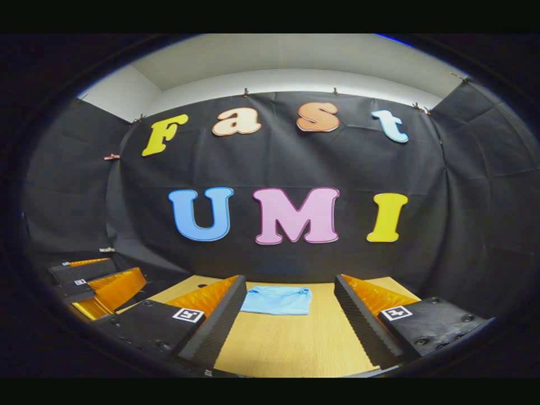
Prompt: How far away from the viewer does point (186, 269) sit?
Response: Roughly 844 millimetres

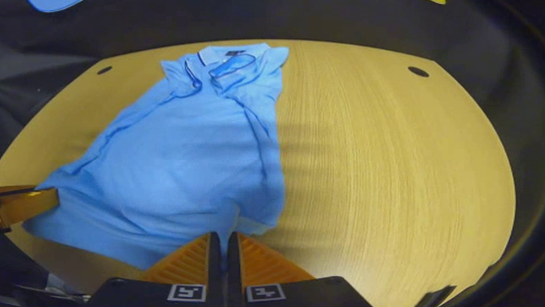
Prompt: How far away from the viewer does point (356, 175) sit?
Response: Roughly 240 millimetres

